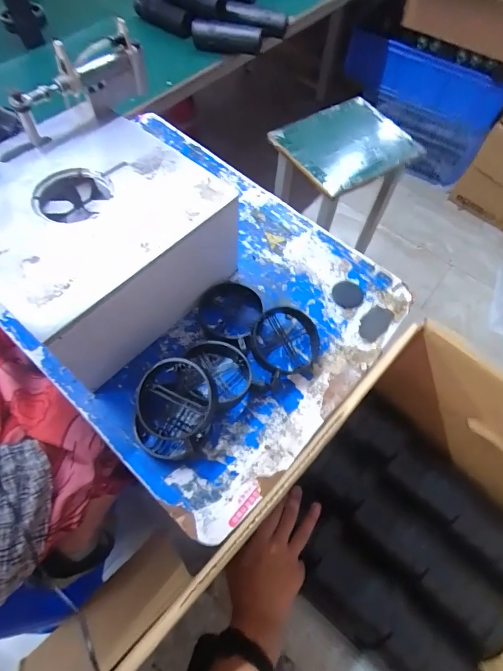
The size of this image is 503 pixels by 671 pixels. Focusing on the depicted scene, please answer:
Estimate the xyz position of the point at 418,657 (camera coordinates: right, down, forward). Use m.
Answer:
(0.223, 0.431, 0.491)

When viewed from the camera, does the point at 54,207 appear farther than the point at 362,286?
No

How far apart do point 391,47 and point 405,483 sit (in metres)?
1.694

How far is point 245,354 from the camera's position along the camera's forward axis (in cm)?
52.8

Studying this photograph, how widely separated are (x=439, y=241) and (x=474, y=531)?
141.1 cm

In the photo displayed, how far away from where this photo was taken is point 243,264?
2.086 ft

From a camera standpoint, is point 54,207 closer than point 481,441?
Yes

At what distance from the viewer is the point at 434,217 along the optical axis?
1.737m

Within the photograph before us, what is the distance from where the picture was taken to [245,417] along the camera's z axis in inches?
19.86

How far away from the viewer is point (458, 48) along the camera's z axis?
1438 mm

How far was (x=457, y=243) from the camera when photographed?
1677mm

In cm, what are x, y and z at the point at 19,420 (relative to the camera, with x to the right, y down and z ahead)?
(-32.6, 11.9, 51.6)

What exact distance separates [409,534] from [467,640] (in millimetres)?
142

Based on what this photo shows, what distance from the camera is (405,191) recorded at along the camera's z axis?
1766 mm

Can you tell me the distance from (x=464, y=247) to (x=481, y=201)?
0.238 meters

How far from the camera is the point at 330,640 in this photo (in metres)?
0.556

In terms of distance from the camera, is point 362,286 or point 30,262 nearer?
point 30,262

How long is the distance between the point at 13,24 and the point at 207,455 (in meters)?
1.126

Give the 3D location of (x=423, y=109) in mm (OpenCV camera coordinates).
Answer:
(765, -1006, 1637)

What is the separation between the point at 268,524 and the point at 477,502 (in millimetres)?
369

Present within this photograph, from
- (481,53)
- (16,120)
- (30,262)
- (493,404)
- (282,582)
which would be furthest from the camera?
(481,53)

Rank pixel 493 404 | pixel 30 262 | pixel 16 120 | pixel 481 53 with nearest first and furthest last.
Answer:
pixel 30 262
pixel 493 404
pixel 16 120
pixel 481 53

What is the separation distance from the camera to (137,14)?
977mm
